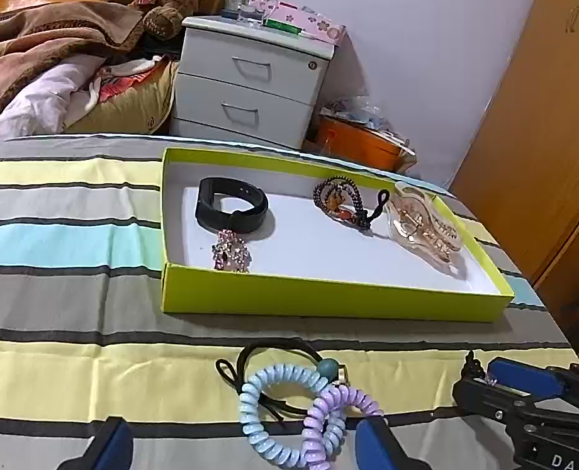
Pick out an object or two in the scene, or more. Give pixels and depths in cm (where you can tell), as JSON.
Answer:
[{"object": "white nightstand", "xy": [248, 77], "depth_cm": 99.5}, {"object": "dark beaded bracelet", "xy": [340, 199]}, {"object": "black band", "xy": [230, 204]}, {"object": "lime-green tray", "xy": [330, 300], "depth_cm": 22.8}, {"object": "cloth-covered table", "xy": [60, 379], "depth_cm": 15.0}, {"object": "blue coil hair tie", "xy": [267, 410]}]

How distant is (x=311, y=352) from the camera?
0.210 m

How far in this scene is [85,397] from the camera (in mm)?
147

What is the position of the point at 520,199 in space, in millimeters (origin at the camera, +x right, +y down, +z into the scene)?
(637, -132, 937)

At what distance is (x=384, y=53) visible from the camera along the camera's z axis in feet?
4.352

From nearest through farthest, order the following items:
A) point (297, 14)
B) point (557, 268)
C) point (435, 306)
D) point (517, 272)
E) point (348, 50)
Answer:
point (435, 306)
point (517, 272)
point (557, 268)
point (297, 14)
point (348, 50)

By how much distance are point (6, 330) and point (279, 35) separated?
3.350 ft

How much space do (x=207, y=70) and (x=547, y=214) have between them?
937mm

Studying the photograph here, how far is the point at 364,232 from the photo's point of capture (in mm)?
342

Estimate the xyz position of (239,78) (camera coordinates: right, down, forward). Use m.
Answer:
(-0.123, -0.435, 1.000)

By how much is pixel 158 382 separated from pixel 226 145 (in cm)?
29.6

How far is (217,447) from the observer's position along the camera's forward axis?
150 millimetres

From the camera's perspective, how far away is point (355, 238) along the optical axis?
32.9 cm

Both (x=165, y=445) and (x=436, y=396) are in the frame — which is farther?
(x=436, y=396)

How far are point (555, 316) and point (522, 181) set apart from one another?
1.241 ft

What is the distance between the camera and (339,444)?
168 mm

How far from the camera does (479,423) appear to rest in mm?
209

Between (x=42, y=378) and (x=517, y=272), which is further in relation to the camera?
(x=517, y=272)
